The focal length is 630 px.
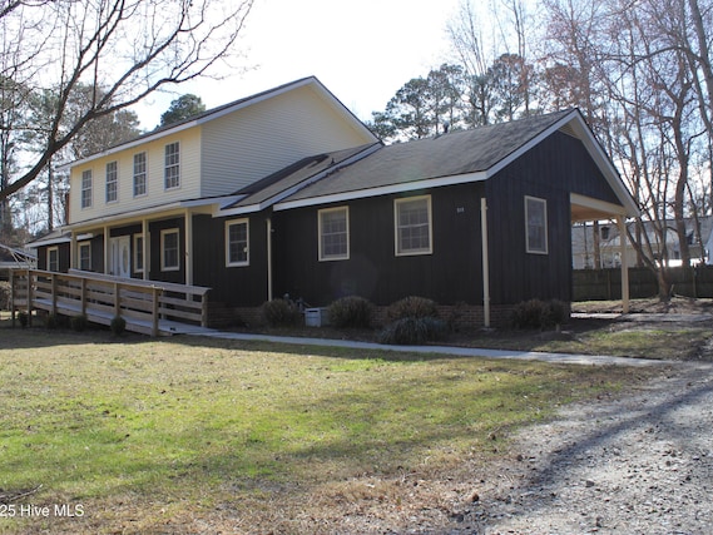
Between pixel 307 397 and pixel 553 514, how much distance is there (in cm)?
353

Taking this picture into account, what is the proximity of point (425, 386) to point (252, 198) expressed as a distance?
11.4 metres

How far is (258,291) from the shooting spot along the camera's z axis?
17017 mm

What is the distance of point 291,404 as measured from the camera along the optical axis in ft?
20.7

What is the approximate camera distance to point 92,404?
20.8 ft

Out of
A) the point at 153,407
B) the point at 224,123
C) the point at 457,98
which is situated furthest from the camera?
the point at 457,98

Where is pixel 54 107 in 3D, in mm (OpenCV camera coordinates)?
(-5518, -2932, 11730)

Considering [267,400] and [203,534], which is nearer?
[203,534]

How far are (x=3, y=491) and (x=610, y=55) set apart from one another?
20.1 m

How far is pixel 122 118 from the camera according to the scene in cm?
3893

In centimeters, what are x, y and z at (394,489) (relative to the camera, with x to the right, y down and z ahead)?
(23, 135, 387)

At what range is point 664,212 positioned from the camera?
25.7m

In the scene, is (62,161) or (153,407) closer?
(153,407)

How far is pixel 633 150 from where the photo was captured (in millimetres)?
24526

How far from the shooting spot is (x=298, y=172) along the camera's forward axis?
1959 centimetres

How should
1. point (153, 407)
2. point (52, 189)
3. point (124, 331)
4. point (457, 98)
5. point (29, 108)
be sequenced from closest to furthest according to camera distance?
point (153, 407) < point (29, 108) < point (124, 331) < point (457, 98) < point (52, 189)

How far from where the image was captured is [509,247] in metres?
14.0

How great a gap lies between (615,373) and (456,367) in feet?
6.59

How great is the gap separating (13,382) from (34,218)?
4912cm

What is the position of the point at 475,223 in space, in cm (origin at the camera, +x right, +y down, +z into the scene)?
(251, -92, 1331)

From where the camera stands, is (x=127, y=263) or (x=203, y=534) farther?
(x=127, y=263)

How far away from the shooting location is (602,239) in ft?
161

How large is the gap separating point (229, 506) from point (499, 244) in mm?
10905
